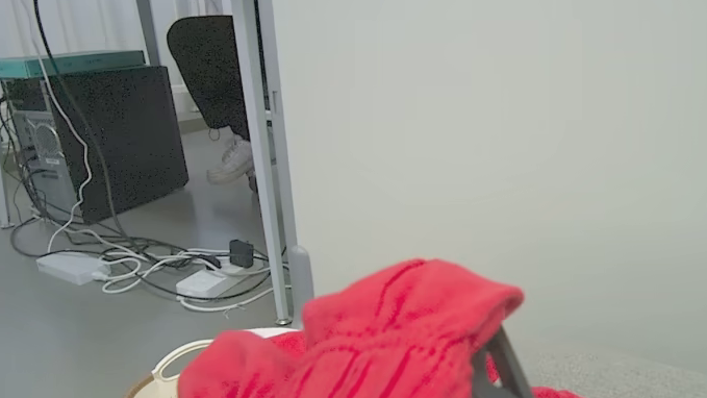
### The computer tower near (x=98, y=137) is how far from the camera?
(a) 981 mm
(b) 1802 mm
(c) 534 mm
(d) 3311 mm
b

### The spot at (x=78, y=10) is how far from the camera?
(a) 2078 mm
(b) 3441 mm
a

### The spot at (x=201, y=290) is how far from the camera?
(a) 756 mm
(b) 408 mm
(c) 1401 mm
c

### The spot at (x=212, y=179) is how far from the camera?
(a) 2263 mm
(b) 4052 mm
a

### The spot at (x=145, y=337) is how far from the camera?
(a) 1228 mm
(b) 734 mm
a

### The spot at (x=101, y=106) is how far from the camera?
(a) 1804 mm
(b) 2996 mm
a

